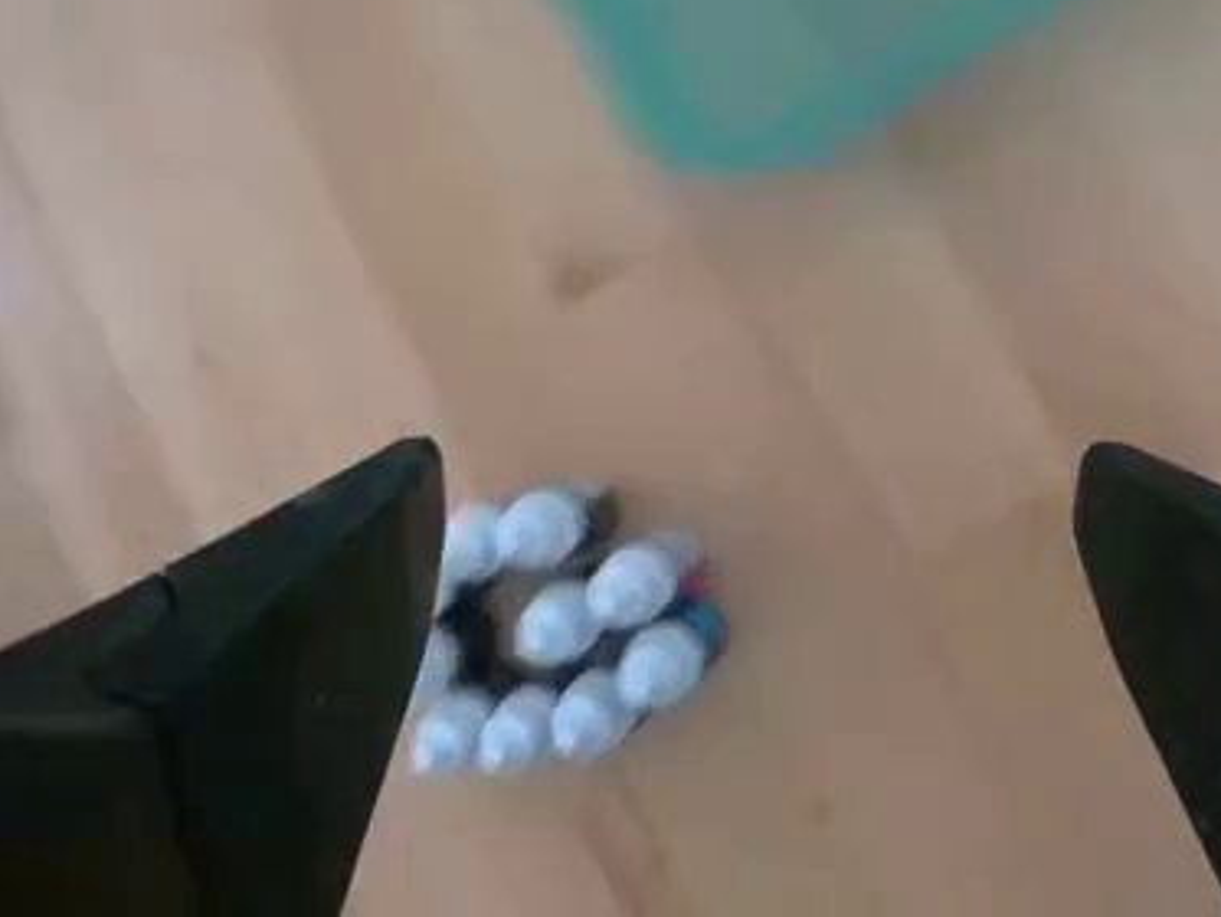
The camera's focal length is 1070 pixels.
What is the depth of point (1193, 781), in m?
0.086
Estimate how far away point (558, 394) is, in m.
0.287
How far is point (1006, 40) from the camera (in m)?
0.255
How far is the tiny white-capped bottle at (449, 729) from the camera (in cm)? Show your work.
Physical span ≈ 2.1 cm
Edge pixels: (434, 774), (464, 688)
Apparent span = √((464 - 434)² + (774 - 688)²) = 91 px
Distance from the camera = focal length · physical span / apparent span = 1070 · 2.1 / 91 = 24.7 cm
